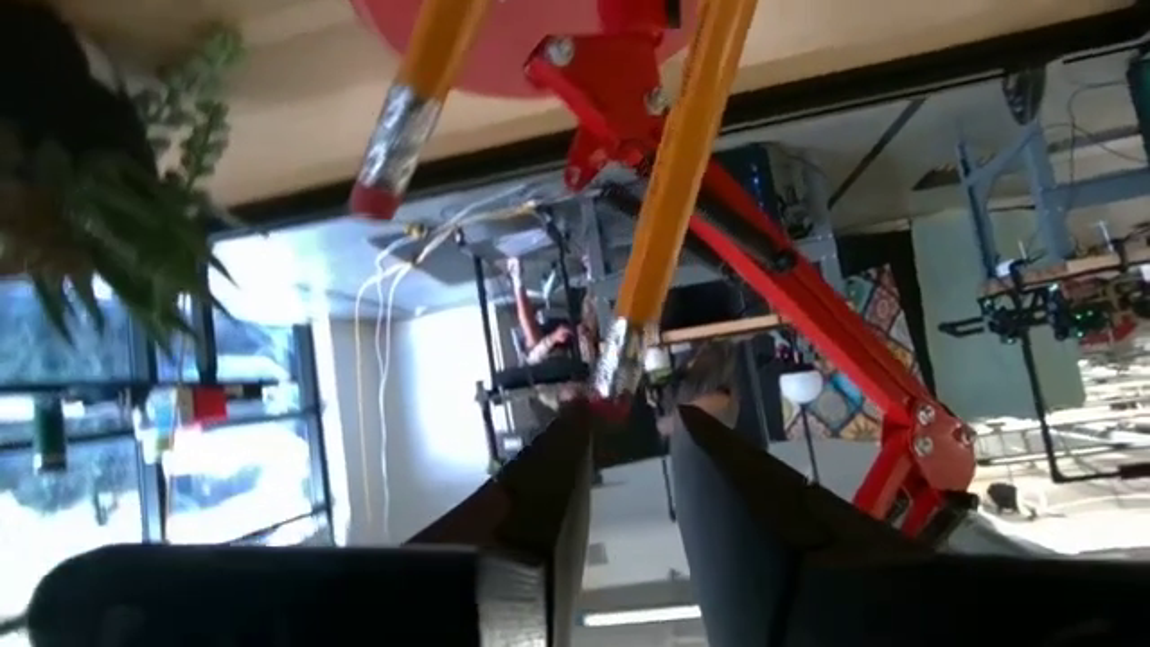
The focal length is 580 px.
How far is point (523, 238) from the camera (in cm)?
342.2
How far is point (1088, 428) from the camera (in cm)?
358.7
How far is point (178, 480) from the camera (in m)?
3.693
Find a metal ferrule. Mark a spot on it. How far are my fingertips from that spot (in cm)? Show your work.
Where the fingertips would meet: pixel (634, 430), depth ≈ 11.0 cm
Metal ferrule: pixel (408, 115), depth ≈ 8.1 cm
Forward = object depth - fingertip depth = 8.1 - 11.0 = -2.9 cm
Right of the fingertips ≈ -3.4 cm
Down from the fingertips ≈ -4.9 cm
Straight-line distance = sqrt(forward^2 + right^2 + down^2) = sqrt((-2.9)^2 + (-3.4)^2 + (-4.9)^2) = 6.6 cm
